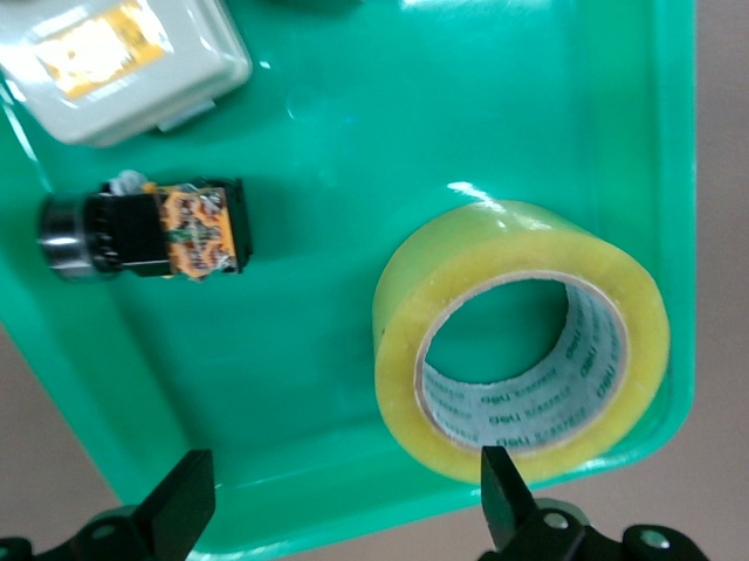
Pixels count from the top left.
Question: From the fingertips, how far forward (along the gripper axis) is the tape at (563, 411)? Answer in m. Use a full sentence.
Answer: The axial distance from the jaws to the tape at (563, 411) is 0.032 meters.

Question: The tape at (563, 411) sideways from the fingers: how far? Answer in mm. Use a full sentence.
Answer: The lateral shift required before the jaws line up with the tape at (563, 411) is 91 millimeters to the right.

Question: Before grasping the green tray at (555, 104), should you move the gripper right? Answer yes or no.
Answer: Yes

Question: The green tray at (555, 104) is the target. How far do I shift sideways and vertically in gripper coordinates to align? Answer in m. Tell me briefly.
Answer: Shift 0.079 meters to the right and 0.131 meters up.

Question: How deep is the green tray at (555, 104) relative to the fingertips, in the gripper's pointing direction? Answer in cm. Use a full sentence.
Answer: Along the tool axis, the green tray at (555, 104) sits beyond the tool tip by 2.3 centimeters.

